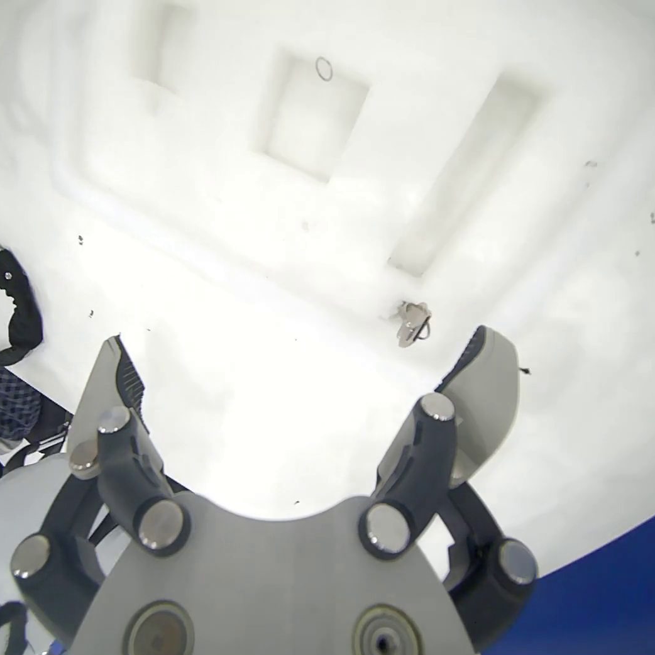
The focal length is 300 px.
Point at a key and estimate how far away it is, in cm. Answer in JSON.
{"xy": [412, 317], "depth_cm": 15.7}
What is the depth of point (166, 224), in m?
0.20
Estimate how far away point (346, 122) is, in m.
0.14
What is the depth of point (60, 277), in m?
0.31
